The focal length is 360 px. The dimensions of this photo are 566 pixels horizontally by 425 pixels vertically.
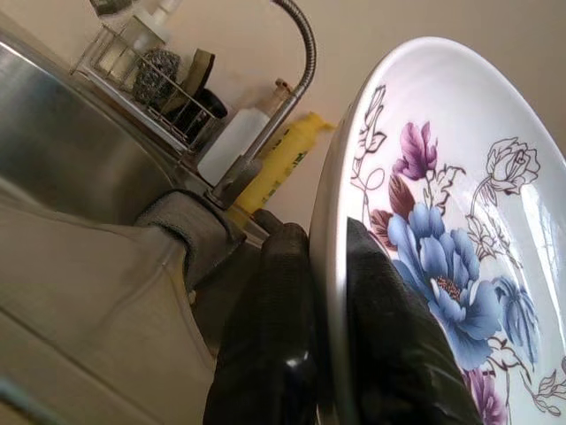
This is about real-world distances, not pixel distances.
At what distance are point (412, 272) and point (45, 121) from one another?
0.510m

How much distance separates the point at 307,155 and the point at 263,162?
7.9cm

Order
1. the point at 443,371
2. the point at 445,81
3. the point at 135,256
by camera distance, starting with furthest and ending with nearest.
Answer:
1. the point at 135,256
2. the point at 445,81
3. the point at 443,371

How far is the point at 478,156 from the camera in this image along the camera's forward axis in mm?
177

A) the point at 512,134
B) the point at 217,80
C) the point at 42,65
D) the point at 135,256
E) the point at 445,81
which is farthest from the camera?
the point at 217,80

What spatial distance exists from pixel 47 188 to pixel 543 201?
0.528 meters

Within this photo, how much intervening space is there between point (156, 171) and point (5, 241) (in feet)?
1.079

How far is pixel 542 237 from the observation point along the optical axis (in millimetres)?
191

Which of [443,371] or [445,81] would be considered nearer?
[443,371]

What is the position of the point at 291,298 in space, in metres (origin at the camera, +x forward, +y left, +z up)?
(0.061, -0.001, -0.015)

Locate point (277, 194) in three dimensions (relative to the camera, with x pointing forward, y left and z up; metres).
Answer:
(0.603, 0.011, 0.023)

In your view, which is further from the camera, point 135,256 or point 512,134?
point 135,256

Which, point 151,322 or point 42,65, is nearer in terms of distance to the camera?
point 151,322

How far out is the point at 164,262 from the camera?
9.62 inches

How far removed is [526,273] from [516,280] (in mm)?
10

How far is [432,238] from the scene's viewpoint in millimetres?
149

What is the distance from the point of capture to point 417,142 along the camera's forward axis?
15.1 centimetres

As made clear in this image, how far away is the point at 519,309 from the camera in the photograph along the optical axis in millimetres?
174

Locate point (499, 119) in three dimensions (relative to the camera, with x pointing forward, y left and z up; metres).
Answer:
(0.171, -0.103, 0.042)

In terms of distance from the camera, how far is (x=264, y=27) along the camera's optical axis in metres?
0.571

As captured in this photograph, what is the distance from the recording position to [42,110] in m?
0.465

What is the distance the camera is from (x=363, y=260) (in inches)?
2.75

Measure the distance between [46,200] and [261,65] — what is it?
37.0 cm
